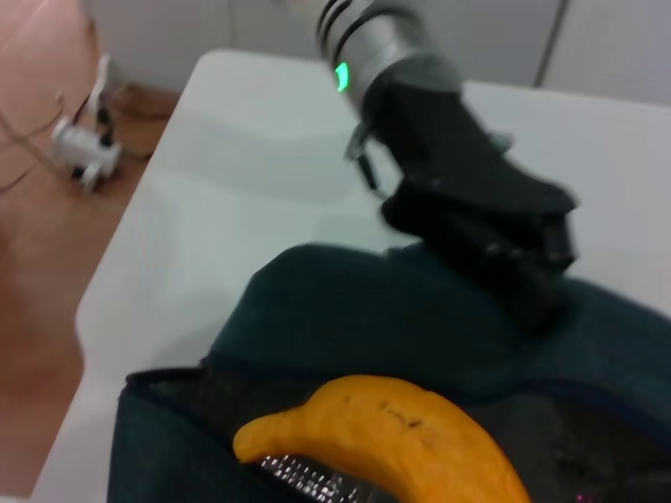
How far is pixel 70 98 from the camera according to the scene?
2.125 m

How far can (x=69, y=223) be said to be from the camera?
68.17 inches

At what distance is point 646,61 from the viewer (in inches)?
47.35

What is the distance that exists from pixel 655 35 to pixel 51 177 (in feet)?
5.105

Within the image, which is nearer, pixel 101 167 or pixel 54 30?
pixel 101 167

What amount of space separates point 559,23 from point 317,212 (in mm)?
905

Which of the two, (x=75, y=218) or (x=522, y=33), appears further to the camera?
(x=75, y=218)

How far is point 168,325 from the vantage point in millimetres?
473

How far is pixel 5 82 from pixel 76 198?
670mm

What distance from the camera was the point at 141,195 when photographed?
566 mm

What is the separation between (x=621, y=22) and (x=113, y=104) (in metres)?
1.519

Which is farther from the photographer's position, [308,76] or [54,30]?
[54,30]

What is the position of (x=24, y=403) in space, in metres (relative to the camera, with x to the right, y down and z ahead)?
(-0.663, 0.325, 1.383)

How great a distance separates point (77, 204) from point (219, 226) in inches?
54.11

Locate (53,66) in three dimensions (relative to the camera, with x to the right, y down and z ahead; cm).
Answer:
(-97.6, -64.0, 224.5)

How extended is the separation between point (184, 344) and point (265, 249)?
113 mm

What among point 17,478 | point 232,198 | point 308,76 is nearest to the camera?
point 232,198

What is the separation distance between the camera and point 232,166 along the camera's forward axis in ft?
1.991

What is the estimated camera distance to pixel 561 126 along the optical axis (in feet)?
2.334

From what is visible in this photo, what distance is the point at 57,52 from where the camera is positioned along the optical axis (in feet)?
7.588

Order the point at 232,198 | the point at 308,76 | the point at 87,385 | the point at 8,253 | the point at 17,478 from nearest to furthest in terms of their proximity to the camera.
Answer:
the point at 87,385 → the point at 232,198 → the point at 308,76 → the point at 17,478 → the point at 8,253

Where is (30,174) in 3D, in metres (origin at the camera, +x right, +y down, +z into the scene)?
(-0.871, -0.220, 1.849)

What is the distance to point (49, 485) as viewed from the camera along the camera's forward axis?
38.3 cm
